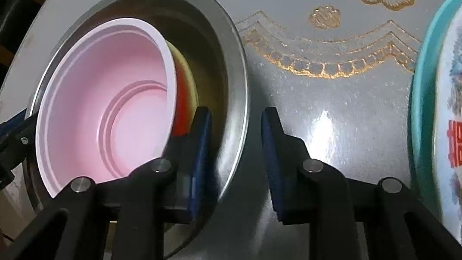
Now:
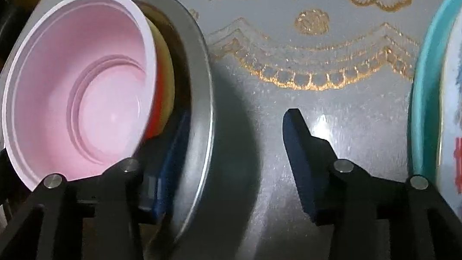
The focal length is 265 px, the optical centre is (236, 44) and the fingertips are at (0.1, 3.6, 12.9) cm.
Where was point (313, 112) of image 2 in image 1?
[325, 97]
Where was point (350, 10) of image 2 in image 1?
[359, 7]
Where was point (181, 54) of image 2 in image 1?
[212, 40]
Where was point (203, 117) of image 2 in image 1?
[239, 99]
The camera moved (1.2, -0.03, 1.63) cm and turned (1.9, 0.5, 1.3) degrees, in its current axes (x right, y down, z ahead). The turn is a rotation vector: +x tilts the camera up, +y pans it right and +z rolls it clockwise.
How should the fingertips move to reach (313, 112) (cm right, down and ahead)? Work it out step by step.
Same point in image 1: (325, 97)
Lens distortion: too large to triangulate
Depth by eye ≈ 12.9 cm
Right of the camera ≈ 3.9 cm
Down from the camera ≈ 3.5 cm
From the fingertips = (right, down, depth) - fingertips = (3.9, 3.5, 12.9) - (0.1, 3.6, 12.9) = (3.8, -0.1, 0.0) cm
Between the fingers? maybe
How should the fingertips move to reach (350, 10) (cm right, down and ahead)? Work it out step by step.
Same point in image 1: (359, 7)
Lens distortion: too large to triangulate
Depth by eye ≈ 15.3 cm
Right of the camera ≈ 7.0 cm
Down from the camera ≈ -2.1 cm
From the fingertips = (right, down, depth) - fingertips = (7.0, -2.1, 15.3) - (0.1, 3.6, 12.9) = (6.9, -5.7, 2.4) cm
Between the fingers? no
